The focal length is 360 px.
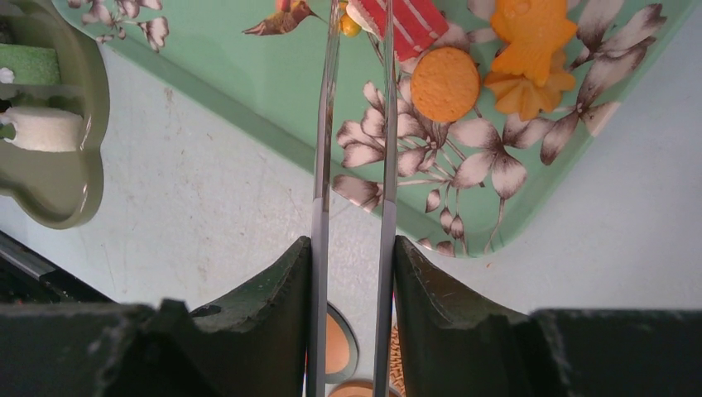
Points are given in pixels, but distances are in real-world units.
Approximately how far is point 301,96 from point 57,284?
455 millimetres

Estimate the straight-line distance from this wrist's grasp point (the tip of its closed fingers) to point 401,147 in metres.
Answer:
0.112

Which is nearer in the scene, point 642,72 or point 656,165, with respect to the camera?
point 642,72

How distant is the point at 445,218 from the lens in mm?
243

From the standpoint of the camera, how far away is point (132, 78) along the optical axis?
1.077 ft

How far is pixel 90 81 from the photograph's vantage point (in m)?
0.332

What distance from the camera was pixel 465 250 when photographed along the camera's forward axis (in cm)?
23.0

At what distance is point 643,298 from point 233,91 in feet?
1.037

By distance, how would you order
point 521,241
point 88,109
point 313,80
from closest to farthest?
point 521,241 < point 313,80 < point 88,109

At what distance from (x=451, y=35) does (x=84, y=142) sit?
1.185 ft

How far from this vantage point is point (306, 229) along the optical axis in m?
0.294

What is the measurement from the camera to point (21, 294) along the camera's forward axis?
489 mm

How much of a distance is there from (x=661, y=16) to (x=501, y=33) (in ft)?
0.242

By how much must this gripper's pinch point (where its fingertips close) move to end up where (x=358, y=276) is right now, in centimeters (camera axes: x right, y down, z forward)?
(0.5, 4.4, 13.6)

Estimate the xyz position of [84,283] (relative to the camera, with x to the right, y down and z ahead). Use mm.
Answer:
(-349, 109, 456)

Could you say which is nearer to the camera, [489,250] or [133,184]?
[489,250]

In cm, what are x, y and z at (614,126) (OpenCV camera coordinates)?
(14.4, -4.0, 19.5)

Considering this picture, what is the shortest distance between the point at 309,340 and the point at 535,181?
0.547ft

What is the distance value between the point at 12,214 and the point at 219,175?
37.2cm

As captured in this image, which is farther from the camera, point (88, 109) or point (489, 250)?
point (88, 109)

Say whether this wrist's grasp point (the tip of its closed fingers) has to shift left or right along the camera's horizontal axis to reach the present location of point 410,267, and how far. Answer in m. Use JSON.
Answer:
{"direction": "right", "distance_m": 0.017}

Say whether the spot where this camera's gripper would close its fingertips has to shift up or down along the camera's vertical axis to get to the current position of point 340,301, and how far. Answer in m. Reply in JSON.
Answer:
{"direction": "down", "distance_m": 0.068}

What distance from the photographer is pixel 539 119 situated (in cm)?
20.6

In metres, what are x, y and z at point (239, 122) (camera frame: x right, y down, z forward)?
(-0.088, -0.059, 0.274)

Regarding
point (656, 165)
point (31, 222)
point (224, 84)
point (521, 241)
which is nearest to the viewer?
point (656, 165)

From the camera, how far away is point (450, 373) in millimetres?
57

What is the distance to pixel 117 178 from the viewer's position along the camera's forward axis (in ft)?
1.218
